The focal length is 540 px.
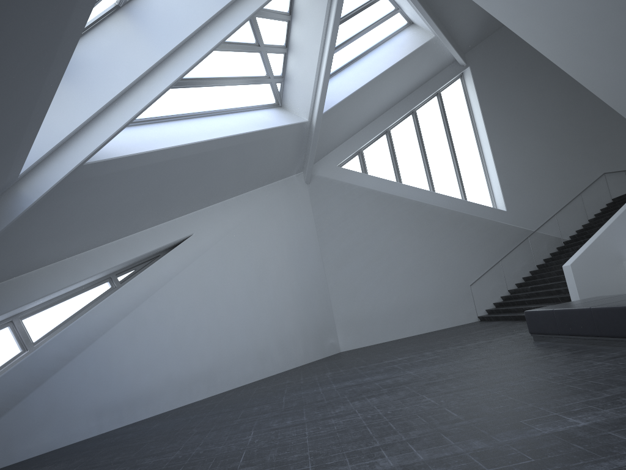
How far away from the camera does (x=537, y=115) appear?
21.7 m

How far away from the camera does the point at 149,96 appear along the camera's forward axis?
9067mm

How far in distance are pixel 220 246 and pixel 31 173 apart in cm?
565

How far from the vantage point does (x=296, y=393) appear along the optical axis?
934cm

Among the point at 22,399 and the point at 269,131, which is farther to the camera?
the point at 269,131

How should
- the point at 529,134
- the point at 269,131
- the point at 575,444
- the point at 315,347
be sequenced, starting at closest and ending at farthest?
1. the point at 575,444
2. the point at 269,131
3. the point at 315,347
4. the point at 529,134

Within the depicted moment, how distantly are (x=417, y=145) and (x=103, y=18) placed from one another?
13834 millimetres

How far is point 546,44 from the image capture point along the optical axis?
44.1ft

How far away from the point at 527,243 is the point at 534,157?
3.53 meters

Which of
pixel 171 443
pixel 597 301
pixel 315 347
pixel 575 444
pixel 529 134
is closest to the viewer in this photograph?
pixel 575 444

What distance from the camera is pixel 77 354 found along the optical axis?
9.15m

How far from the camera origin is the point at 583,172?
2182cm

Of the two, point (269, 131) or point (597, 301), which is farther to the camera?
point (269, 131)

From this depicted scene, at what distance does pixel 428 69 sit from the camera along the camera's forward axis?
65.1ft

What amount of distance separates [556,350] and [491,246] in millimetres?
11872

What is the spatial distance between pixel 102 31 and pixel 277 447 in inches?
273

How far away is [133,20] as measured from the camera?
894cm

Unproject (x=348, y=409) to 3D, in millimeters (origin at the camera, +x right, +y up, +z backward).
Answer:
(446, -2204, -6871)

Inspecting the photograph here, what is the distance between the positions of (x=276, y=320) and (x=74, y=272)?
5.97 m

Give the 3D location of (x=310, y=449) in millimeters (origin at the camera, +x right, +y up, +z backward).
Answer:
(-26, -2030, -5136)

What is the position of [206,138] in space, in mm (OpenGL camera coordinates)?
(-2354, 2150, -12030)

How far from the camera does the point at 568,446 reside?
12.3ft
